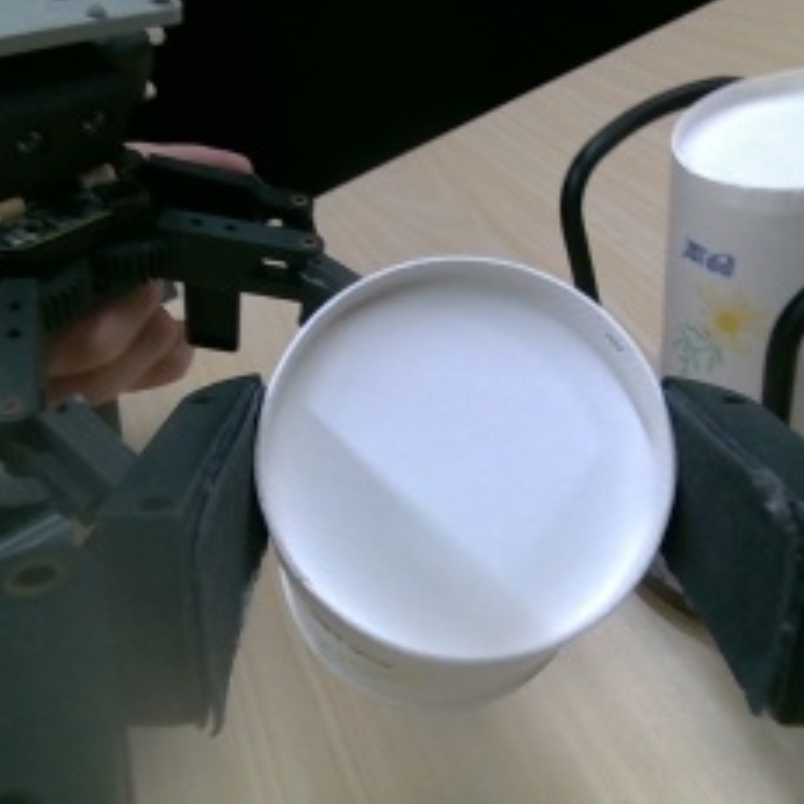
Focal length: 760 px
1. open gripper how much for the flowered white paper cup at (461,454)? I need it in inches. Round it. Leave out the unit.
2
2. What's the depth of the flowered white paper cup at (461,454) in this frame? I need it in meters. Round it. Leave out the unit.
0.09
